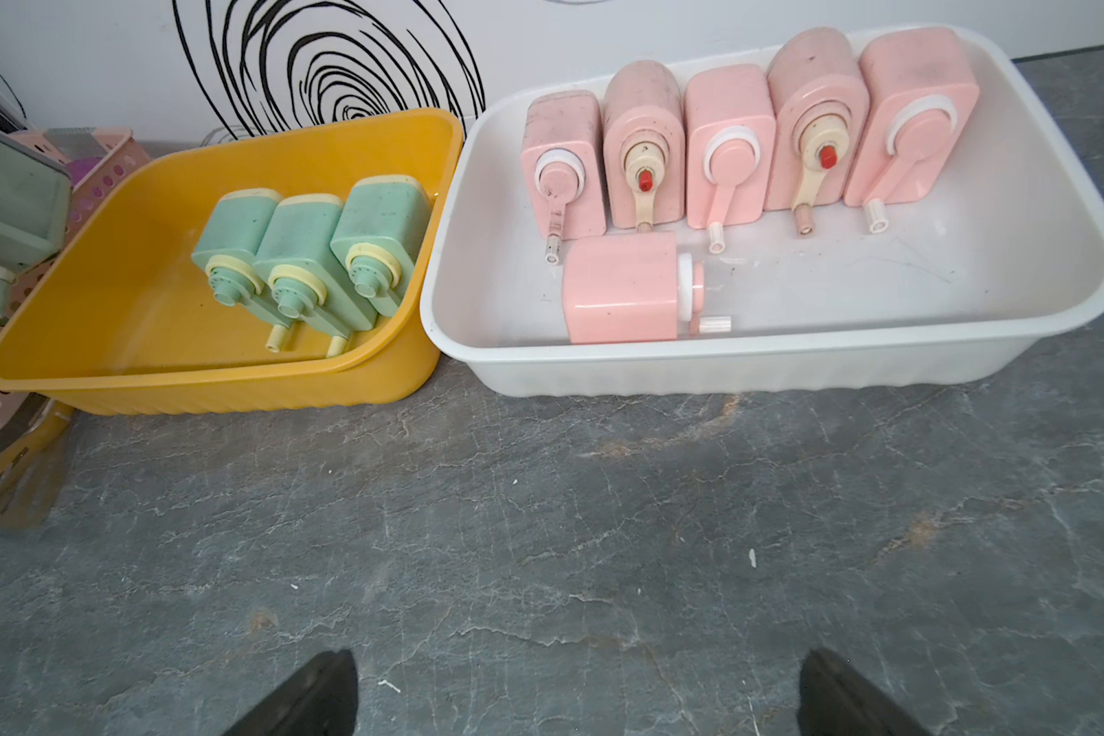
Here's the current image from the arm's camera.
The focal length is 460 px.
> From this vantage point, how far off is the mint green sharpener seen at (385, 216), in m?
approximately 0.313 m
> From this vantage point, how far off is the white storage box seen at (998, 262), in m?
approximately 0.275 m
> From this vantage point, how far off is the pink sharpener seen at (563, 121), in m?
approximately 0.322 m
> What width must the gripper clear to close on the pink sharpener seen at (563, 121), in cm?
approximately 5.4 cm
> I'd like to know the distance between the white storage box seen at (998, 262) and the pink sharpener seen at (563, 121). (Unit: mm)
approximately 285 mm
